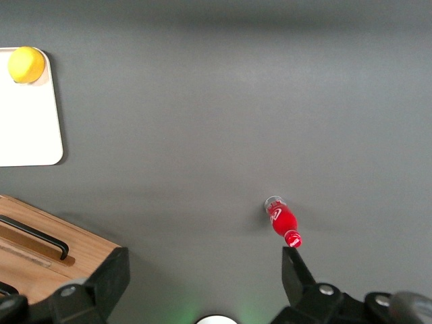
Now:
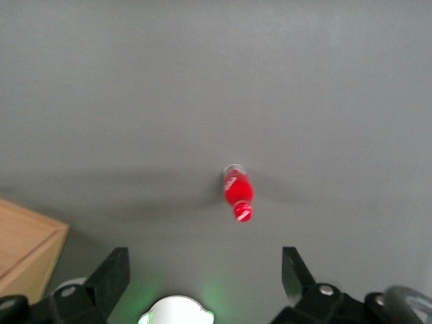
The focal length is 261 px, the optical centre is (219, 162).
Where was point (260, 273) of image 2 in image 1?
hidden
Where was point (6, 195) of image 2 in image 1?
[75, 220]
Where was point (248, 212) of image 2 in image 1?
[298, 240]
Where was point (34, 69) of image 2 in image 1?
[110, 115]
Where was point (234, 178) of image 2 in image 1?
[279, 209]
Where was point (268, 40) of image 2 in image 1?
[305, 92]
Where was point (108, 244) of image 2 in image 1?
[159, 265]
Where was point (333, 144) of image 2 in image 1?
[361, 180]
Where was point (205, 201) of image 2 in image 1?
[247, 228]
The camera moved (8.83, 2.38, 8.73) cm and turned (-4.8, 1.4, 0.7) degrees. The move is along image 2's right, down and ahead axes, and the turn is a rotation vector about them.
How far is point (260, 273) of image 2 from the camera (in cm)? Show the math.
Same point in image 1: hidden, so can't triangulate
Depth ≈ 63.9 cm
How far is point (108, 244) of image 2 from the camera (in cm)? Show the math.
Same point in image 1: (159, 265)
Lens distortion: small
Without the rotation = (159, 265) rotated by (4.8, -1.4, -0.7) degrees = (155, 242)
Shift in x = 155 - 108 = 47 px
Pixels from centre = 155 - 219 = -64 px
Depth = (focal length × move right - pixels from centre × move ahead) / shift = (261 × 8.83 - (-64) × 8.73) / 47 = (2304.63 - (-558.72)) / 47 = 2863.35 / 47 = 60.9 cm
